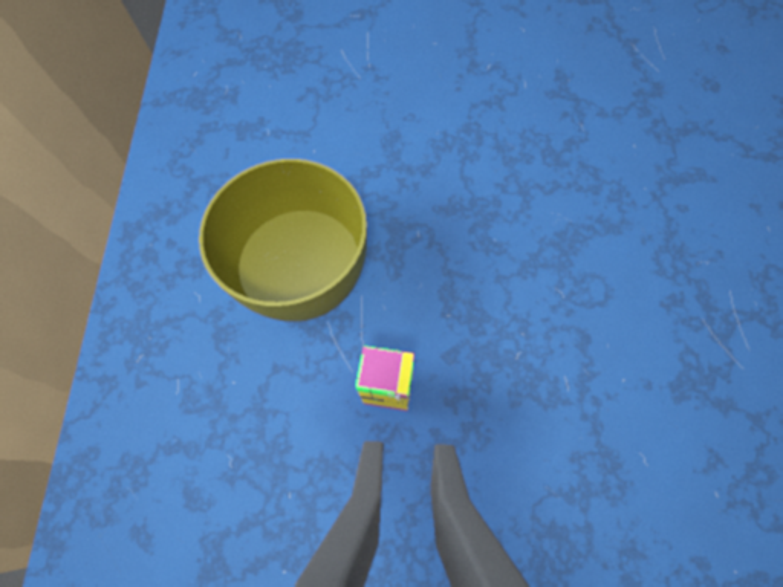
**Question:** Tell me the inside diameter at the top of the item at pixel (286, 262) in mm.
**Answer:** 116

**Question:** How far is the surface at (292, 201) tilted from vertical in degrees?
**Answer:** 14

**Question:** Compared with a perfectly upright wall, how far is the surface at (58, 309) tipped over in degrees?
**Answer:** 0

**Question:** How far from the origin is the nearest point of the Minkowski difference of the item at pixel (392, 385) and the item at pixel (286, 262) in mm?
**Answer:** 49

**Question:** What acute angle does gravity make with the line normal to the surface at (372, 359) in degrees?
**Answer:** 0

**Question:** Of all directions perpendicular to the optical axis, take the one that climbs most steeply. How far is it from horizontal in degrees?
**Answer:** 22

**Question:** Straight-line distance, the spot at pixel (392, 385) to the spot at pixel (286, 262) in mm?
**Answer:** 161

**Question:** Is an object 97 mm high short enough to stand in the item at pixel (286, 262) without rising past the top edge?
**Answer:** no

